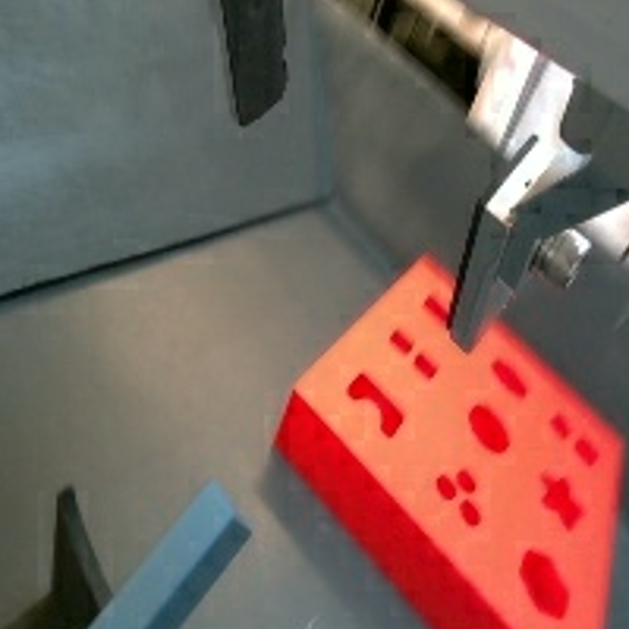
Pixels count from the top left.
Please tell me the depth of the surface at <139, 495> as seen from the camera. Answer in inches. About 12 in
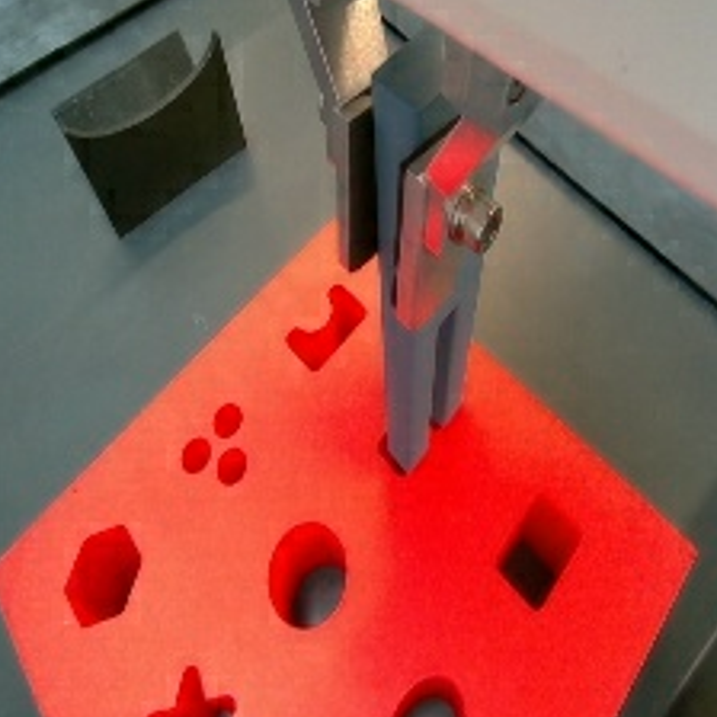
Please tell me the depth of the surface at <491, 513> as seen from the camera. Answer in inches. About 9 in
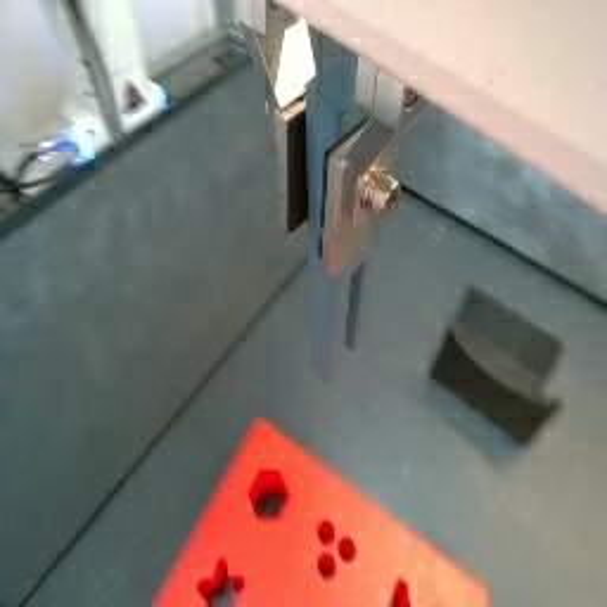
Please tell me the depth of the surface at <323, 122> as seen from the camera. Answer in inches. About 5 in
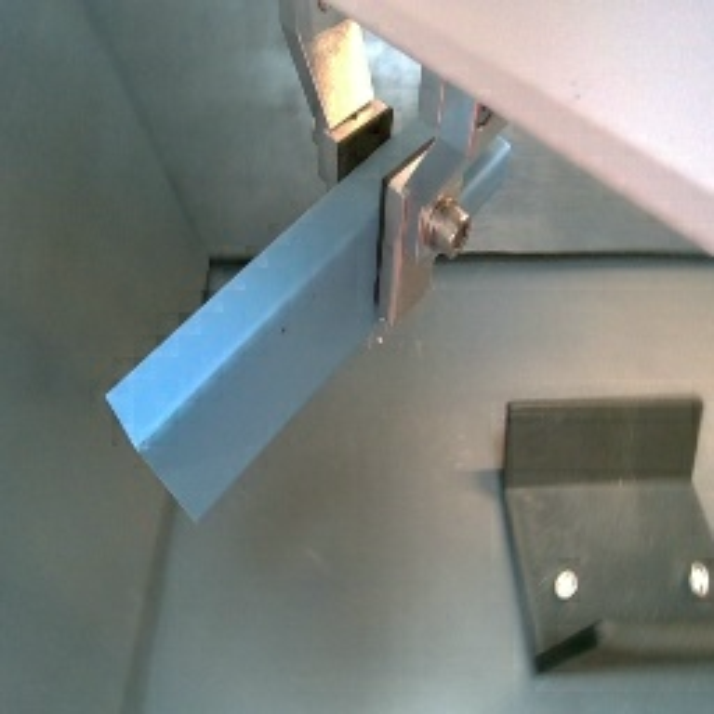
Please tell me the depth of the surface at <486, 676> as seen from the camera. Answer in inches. About 9 in
